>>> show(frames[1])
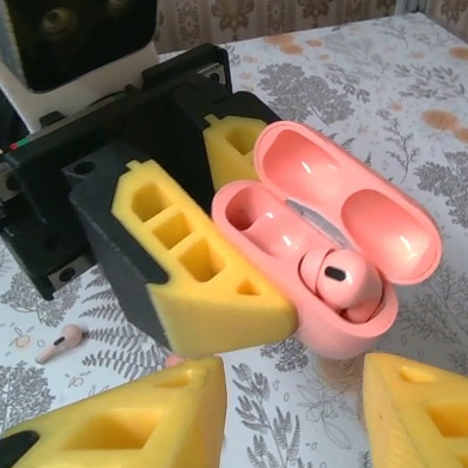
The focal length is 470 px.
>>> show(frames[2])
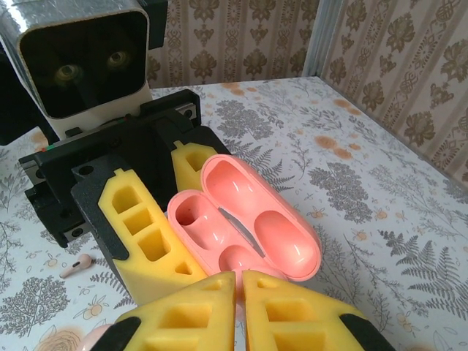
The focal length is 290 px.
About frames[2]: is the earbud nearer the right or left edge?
Left
